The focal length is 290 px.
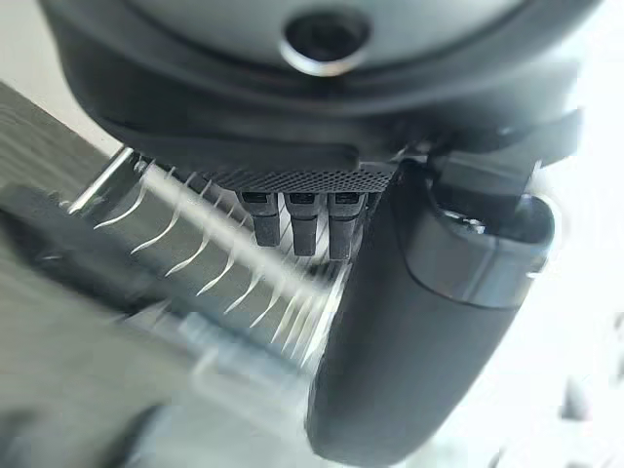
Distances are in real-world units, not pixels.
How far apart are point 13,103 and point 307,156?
85.8 cm

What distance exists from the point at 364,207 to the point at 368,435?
10.4 centimetres

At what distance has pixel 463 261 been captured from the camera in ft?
0.159

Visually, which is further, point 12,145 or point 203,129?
point 12,145

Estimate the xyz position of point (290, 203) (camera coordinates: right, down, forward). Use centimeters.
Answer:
(-1.7, -2.0, 14.0)

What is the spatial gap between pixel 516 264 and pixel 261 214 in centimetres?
12.5

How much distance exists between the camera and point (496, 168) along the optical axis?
0.051 meters

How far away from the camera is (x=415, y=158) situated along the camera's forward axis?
0.182 ft

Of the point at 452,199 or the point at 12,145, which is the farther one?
the point at 12,145

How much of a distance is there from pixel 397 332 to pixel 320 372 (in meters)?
0.025

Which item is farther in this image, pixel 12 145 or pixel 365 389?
pixel 12 145

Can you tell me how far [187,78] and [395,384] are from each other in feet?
0.213

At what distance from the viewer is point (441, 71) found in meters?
0.043

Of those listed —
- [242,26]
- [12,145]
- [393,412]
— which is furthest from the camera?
[12,145]

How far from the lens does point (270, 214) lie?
0.155 metres

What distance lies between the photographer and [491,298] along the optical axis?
0.050 metres

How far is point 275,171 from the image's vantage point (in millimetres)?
63

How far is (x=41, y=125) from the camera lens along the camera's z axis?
603mm

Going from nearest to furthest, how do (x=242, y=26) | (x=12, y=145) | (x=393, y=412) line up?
(x=242, y=26) → (x=393, y=412) → (x=12, y=145)

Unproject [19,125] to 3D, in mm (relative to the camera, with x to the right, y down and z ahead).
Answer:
(-615, -242, 579)

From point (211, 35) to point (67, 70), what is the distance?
0.094 ft

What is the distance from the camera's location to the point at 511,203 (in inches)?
2.08

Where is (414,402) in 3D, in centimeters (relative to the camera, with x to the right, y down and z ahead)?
(1.8, 3.2, 6.0)
